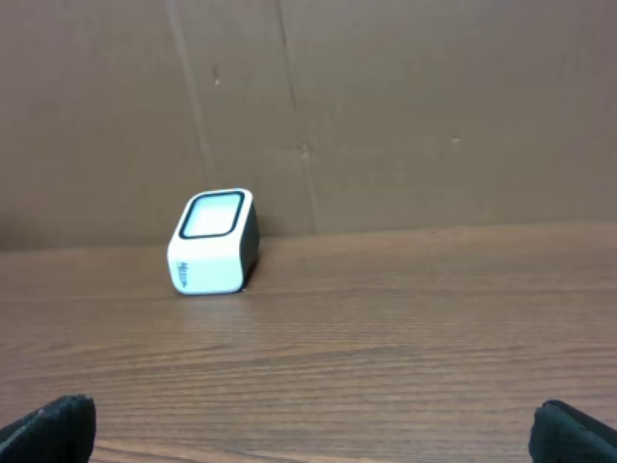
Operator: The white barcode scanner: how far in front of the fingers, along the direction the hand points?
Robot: 39.8 cm more.
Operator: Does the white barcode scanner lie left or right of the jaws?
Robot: Left, judging by the image.
